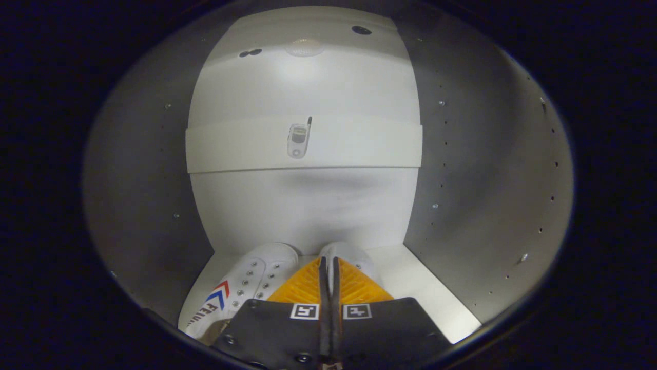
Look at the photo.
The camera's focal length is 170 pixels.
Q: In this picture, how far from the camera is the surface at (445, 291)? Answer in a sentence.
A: From the viewpoint of this photo, the surface at (445, 291) is 14.1 cm away.
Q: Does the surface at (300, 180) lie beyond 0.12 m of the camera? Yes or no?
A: Yes
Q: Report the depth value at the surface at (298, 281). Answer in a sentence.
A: The z-distance from the camera to the surface at (298, 281) is 10.0 cm.
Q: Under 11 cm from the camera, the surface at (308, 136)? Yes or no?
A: No
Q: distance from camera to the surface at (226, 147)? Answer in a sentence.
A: The surface at (226, 147) lies at roughly 17.1 cm from the camera.
